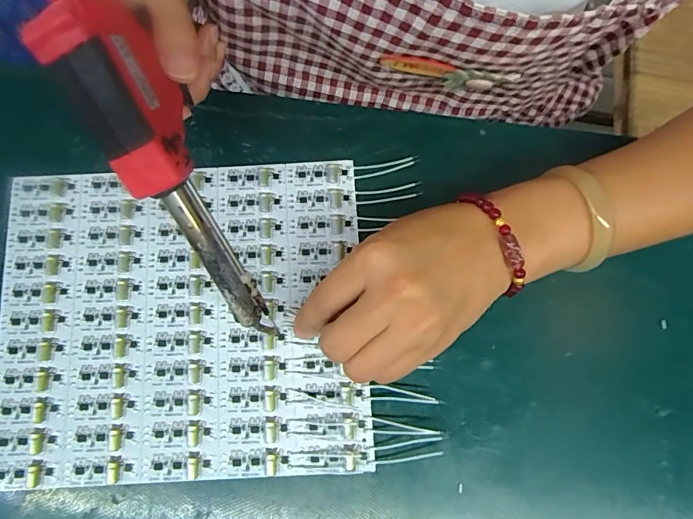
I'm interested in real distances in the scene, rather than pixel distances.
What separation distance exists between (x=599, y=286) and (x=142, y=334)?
0.294m

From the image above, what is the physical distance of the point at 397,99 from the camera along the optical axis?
32.3 centimetres

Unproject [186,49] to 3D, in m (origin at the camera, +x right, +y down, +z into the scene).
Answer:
(-0.080, -0.105, 0.215)

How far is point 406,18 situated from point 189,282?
196 millimetres

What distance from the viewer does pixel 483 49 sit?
22.2 centimetres

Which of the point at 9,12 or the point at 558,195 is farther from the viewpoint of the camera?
the point at 9,12

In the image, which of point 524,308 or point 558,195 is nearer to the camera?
point 558,195

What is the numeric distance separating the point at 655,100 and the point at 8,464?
74.3 cm

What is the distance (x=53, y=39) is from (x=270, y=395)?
0.682 ft

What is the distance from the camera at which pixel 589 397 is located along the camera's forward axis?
283 mm

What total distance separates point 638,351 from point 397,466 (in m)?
0.169

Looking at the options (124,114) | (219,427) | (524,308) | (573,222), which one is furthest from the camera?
(524,308)

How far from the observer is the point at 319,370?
27.4 centimetres

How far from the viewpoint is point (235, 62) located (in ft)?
0.969

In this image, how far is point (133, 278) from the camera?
0.913 feet

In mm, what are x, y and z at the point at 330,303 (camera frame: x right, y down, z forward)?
(-9, 23, 231)

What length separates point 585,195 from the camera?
0.791 ft

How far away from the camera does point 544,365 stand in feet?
0.934

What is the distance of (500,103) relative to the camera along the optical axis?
1.048 ft

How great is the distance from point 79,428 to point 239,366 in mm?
103

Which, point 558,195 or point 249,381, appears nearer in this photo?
point 558,195

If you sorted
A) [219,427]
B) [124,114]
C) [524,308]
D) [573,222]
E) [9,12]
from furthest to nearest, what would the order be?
1. [9,12]
2. [524,308]
3. [219,427]
4. [573,222]
5. [124,114]

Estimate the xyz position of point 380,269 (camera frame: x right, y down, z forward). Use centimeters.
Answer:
(1.5, 0.5, 20.9)
